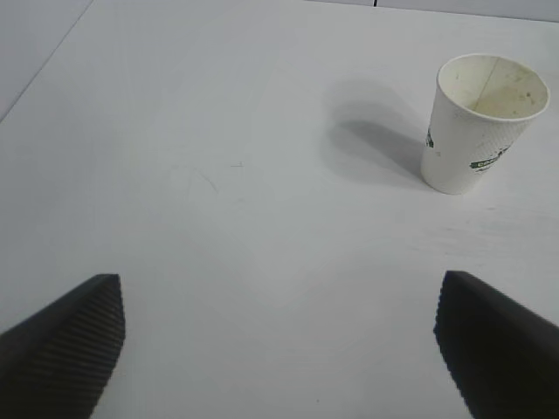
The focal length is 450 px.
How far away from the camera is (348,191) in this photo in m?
0.45

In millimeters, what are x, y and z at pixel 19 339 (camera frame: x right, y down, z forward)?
(-49, 27, 85)

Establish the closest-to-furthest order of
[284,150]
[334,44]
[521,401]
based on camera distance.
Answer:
[521,401] < [284,150] < [334,44]

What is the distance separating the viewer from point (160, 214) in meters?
0.42

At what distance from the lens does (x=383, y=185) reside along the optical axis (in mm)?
450

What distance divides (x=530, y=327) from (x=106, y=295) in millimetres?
94

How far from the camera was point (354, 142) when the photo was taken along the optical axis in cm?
49.0

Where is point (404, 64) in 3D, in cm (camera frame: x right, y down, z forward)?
(15.4, -17.1, 58.3)

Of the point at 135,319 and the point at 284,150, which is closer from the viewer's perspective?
the point at 135,319

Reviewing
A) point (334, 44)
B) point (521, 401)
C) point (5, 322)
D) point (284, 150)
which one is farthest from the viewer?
point (334, 44)

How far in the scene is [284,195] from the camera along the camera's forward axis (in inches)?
17.35

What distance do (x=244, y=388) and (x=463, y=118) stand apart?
10.52 inches

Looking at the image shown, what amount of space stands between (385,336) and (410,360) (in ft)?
0.08

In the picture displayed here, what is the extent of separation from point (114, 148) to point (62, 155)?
0.173ft

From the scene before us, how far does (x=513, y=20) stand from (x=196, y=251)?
569 millimetres

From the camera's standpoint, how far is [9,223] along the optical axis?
417mm

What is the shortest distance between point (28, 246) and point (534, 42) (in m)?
0.66

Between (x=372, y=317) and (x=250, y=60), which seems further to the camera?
(x=250, y=60)

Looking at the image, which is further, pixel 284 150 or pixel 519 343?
pixel 284 150

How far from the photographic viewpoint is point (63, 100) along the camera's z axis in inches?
20.88

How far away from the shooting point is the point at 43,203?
0.43m

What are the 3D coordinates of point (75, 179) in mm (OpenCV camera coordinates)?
(-210, -17, 453)

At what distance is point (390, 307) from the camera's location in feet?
1.20
